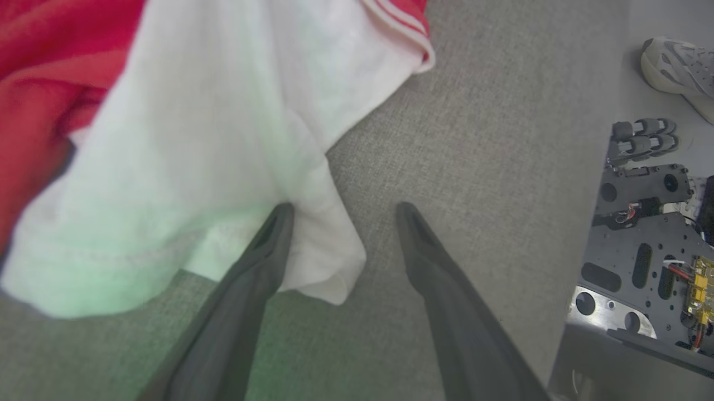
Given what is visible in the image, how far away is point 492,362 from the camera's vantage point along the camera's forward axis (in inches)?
2.03

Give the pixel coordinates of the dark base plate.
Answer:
(620, 249)

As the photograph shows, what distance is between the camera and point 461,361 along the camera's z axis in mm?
55

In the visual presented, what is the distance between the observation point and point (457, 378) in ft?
0.186

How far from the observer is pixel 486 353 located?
5.3 centimetres

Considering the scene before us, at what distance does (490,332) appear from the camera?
0.056 metres

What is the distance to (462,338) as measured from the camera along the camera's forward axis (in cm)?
5.8
